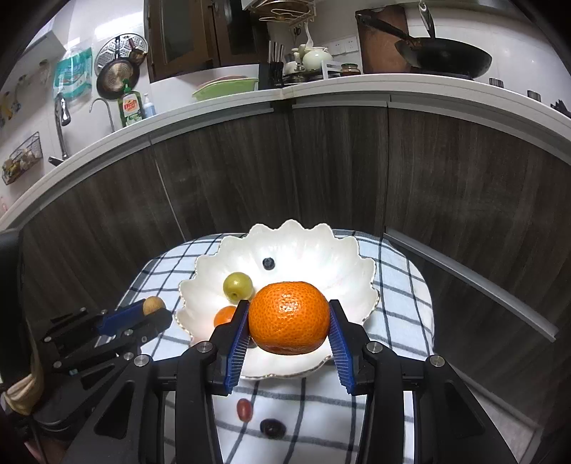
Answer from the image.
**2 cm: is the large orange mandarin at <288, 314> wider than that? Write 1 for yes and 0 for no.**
1

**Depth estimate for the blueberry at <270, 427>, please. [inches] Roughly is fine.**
7 in

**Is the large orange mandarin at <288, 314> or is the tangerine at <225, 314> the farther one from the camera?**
the tangerine

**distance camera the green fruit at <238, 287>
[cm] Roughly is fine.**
32 cm

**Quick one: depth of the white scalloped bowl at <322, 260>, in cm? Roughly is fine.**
37 cm

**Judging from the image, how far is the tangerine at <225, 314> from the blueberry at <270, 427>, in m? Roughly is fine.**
0.16 m

